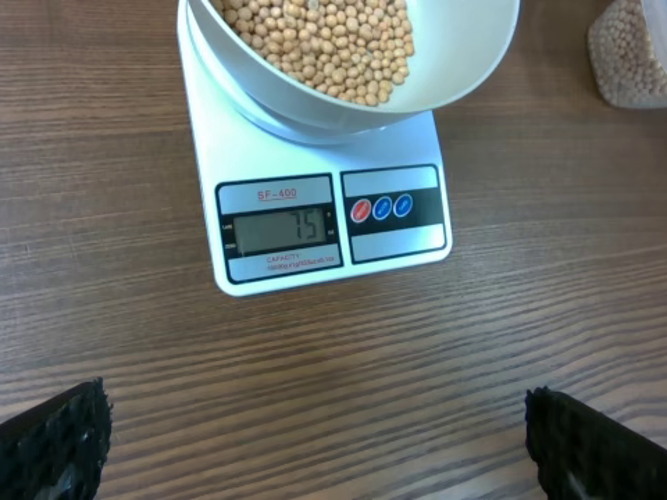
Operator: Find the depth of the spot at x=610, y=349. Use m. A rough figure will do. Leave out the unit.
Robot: 0.35
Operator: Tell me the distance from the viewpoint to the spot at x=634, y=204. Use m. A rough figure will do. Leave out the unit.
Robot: 0.38
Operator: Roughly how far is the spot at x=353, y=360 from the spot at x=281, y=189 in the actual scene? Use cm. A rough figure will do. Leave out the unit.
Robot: 11
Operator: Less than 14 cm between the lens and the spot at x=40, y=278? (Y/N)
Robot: N.
